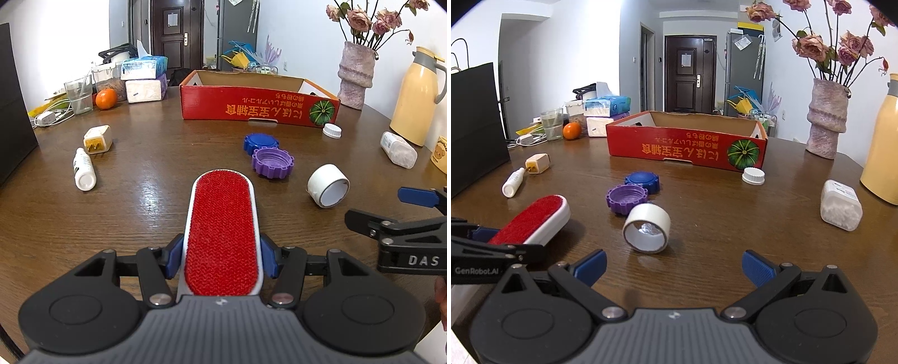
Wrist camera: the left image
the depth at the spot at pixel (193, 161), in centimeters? I'd estimate 28.5cm.
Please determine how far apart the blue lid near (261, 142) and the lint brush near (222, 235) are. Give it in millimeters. I'd say 194mm.
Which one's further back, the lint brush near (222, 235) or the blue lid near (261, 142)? The blue lid is more distant.
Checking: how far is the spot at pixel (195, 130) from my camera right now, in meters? About 0.365m.
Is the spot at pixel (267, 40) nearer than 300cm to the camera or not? yes
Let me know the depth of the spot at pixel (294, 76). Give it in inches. The camera is 62.6in from the spot at pixel (294, 76).
